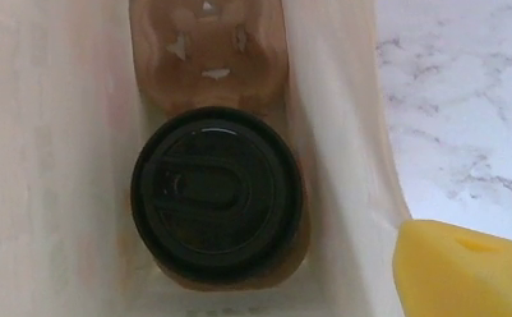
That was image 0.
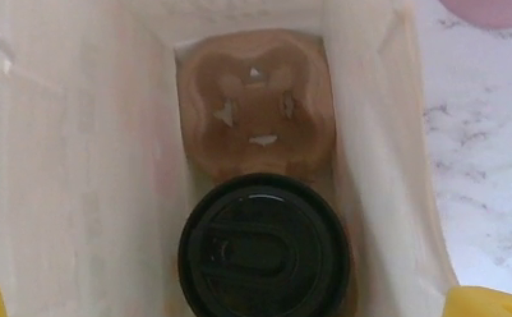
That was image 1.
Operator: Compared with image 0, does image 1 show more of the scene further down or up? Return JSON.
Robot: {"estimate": "up"}
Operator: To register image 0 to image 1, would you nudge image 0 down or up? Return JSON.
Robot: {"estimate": "down"}
